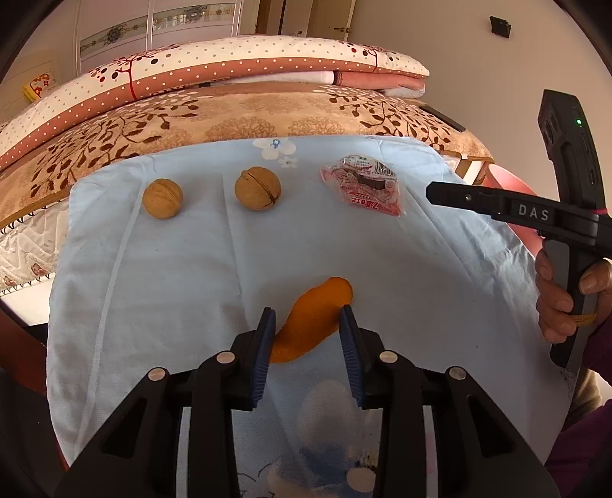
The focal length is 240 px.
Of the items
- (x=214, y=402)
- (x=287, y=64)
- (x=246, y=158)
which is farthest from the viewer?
(x=287, y=64)

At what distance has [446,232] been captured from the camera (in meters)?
0.218

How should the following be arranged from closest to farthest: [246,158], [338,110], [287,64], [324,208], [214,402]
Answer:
[214,402], [324,208], [246,158], [338,110], [287,64]

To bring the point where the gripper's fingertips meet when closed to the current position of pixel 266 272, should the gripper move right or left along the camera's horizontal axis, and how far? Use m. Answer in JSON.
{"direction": "left", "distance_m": 0.027}

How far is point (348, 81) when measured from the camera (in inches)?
20.37

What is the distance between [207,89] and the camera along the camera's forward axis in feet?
1.243

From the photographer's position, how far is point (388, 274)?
0.170 metres

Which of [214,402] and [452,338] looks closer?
[214,402]

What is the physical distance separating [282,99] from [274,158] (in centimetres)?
22.1

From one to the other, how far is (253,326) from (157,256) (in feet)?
0.291

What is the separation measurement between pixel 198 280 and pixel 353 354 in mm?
107

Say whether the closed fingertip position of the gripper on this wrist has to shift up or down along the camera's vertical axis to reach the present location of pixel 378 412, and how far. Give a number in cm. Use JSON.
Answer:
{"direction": "down", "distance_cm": 5.3}

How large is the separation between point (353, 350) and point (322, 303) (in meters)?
0.044

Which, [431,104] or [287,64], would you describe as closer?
[287,64]

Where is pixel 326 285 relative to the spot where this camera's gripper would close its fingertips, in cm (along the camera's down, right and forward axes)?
(-1.5, 1.2, 1.1)

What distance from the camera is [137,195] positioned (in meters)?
0.178

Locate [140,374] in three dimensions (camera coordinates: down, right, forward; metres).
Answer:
(0.068, -0.093, 0.094)

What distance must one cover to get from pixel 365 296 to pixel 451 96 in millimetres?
1775

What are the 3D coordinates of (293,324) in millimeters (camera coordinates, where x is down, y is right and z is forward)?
(37, -7, 118)

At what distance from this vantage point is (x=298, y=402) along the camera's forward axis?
0.105 meters

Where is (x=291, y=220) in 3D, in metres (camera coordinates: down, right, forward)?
(-0.026, -0.012, 0.189)

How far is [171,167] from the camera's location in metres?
0.203

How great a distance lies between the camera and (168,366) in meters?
0.102

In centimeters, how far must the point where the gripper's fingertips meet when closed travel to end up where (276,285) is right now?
3.0

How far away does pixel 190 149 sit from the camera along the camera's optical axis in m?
0.215

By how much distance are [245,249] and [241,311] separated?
0.158ft

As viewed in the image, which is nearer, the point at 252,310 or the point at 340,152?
the point at 252,310
